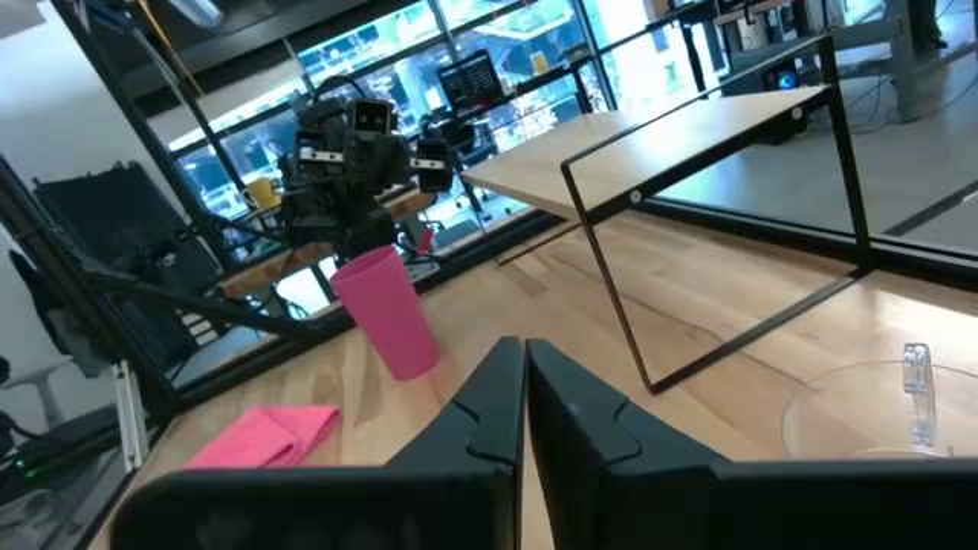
If the mug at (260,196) were knocked straight sideways toward the farther of the photo's left and right edges, which edge would it head for, left or right? Answer: right
Which is safer from a crop that removes the bottom part of the photo, the mug or the tall pink-red tumbler? Answer: the mug
After exchanging the positions of the mug and the tall pink-red tumbler, would the camera see the tall pink-red tumbler as the nearer of the two? Answer: no
